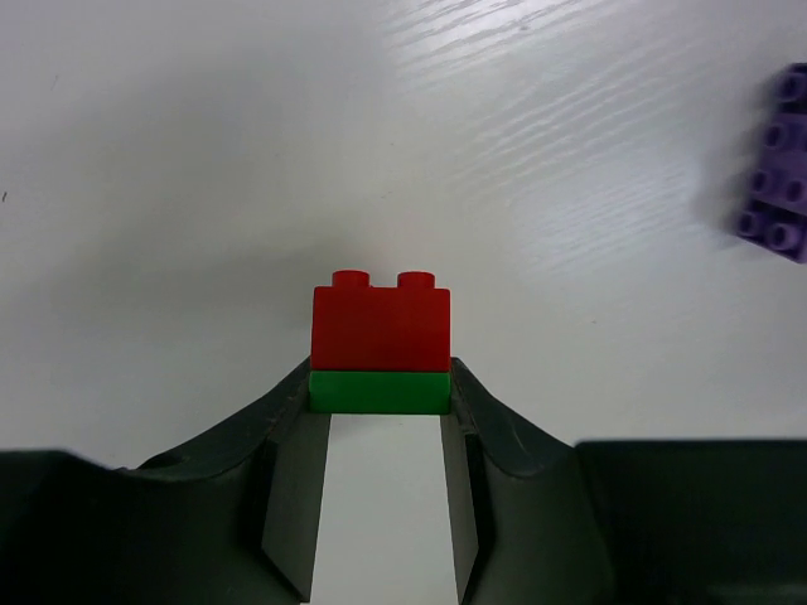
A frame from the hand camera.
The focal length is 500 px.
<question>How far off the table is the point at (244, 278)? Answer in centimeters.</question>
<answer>Roughly 0.0 centimetres</answer>
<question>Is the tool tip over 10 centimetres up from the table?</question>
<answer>No</answer>
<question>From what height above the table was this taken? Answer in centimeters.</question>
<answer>Roughly 17.8 centimetres</answer>
